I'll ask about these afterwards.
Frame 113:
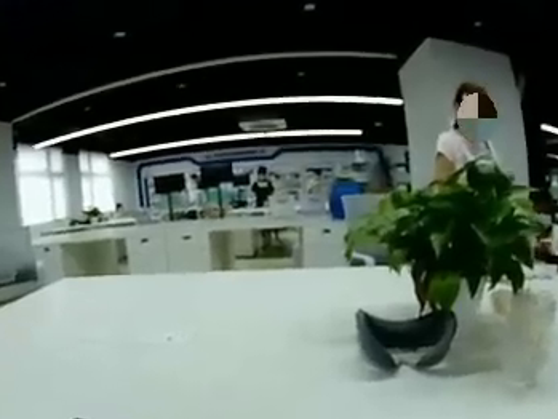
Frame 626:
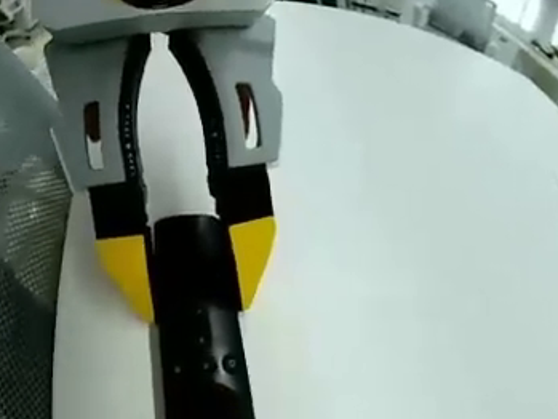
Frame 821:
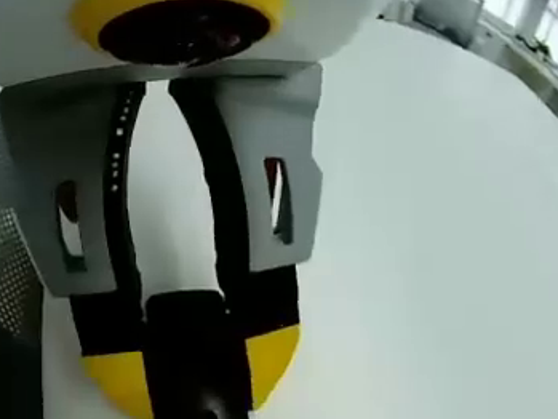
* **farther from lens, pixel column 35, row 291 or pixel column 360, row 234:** Pixel column 360, row 234.
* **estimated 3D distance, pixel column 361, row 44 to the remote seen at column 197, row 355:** 0.5m.
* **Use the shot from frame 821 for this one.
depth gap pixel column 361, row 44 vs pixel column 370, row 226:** 0.3m.
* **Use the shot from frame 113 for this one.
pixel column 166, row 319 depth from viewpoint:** 0.7m.
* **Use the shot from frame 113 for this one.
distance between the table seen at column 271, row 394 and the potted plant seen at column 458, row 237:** 0.4m.
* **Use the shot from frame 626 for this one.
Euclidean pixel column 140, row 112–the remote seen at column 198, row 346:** 0.2m.
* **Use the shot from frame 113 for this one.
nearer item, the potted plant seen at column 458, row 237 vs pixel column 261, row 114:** The potted plant seen at column 458, row 237.
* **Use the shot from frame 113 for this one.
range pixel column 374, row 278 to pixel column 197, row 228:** 1.9m.
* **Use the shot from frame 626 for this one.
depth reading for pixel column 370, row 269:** 0.2m.
